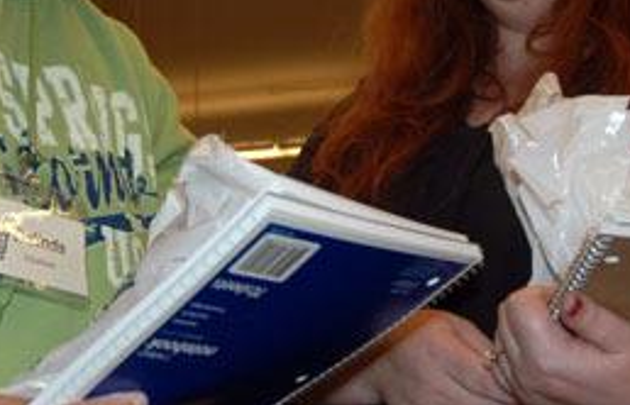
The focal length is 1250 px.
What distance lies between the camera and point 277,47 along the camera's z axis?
13116 millimetres

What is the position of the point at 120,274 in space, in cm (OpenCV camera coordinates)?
(-23, 9, 148)

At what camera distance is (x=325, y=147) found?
1690 mm

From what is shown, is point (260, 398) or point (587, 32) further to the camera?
point (587, 32)

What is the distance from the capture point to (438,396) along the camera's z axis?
1341mm

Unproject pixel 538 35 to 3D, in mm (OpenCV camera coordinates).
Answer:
(282, -212, 1599)

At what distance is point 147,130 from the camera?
5.49 ft

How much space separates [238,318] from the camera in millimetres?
998

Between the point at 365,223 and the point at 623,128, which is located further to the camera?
the point at 623,128

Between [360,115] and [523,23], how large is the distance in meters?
0.25

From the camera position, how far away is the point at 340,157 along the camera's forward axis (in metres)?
1.66

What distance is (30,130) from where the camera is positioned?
1428mm

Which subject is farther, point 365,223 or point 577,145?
point 577,145

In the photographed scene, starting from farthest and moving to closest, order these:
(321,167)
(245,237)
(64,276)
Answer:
1. (321,167)
2. (64,276)
3. (245,237)

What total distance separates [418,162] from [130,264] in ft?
1.26

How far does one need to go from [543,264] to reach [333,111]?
0.63m

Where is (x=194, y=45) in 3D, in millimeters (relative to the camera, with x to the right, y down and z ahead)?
(-1255, -1635, 12870)

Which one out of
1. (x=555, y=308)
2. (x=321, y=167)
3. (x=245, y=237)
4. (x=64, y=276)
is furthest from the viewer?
(x=321, y=167)

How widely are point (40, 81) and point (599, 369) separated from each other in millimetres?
761

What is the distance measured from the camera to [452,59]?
1743 millimetres

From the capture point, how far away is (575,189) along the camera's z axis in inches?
45.5

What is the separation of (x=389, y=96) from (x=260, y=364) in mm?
672

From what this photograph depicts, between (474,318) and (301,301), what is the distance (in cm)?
47
